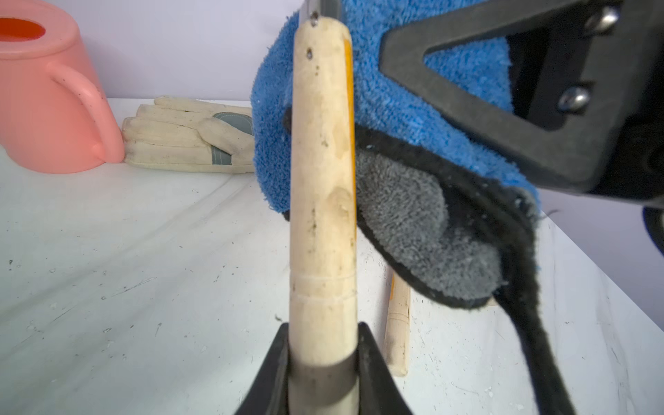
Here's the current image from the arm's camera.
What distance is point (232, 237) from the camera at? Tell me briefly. Point (232, 237) lies at roughly 26.6 cm from the camera.
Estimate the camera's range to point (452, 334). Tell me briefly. Looking through the camera, point (452, 334) is about 28.2 cm away.
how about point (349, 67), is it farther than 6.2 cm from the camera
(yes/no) yes
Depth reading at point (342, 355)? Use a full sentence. As far as I can tell, point (342, 355) is 7.0 cm from the camera.
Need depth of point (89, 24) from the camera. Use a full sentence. From where the picture was taken, point (89, 24) is about 28.8 cm away.
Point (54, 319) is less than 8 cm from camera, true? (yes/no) no
